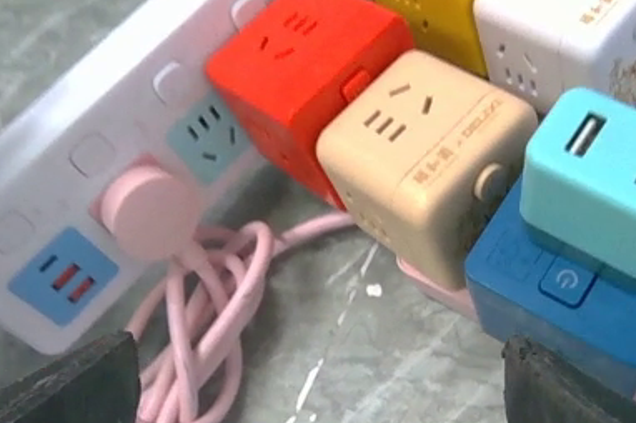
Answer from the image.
### Which of the two gets the larger horizontal pixel coordinate, the blue cube socket near column 620, row 169 or the pink socket near column 144, row 210?
A: the blue cube socket
B: the pink socket
A

### Which side edge of the image is the blue cube socket near column 620, row 169 not nearer to than the pink socket near column 144, row 210, right or left?
A: right
B: left
B

